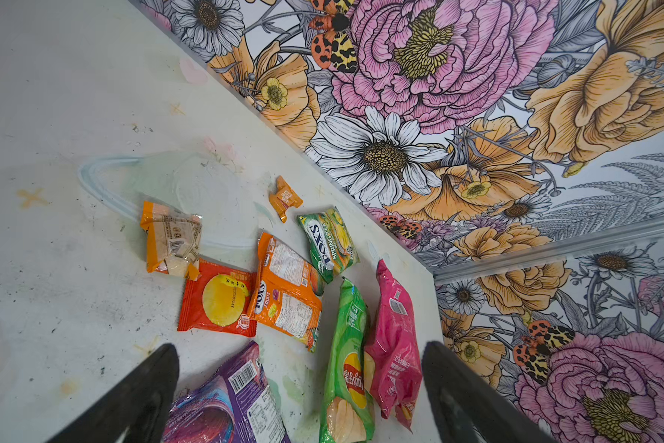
(1) In a horizontally flipped copy of this photo, is the large pink packet located at column 393, row 366 to the left or right of the small orange packet located at column 285, row 308?
Solution: left
(2) If I crop the image to keep only what lies left of the gripper, will the large pink packet located at column 393, row 366 still be in the crop?
Solution: no
